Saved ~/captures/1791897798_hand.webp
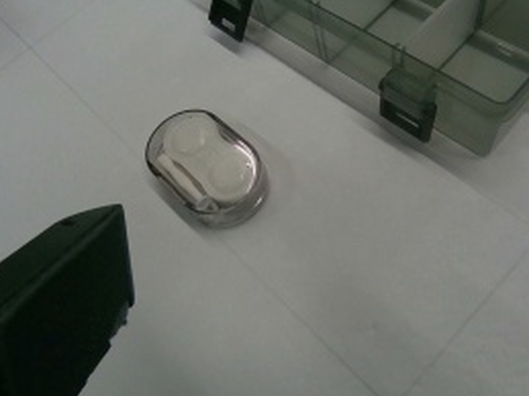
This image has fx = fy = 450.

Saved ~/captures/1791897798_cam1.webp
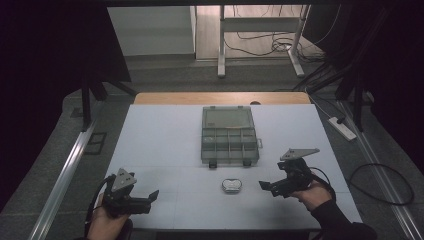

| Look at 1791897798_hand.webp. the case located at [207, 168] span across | 4.0 cm |
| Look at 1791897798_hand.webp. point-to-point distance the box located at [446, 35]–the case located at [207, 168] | 12.6 cm |
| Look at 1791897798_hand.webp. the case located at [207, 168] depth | 20.2 cm |
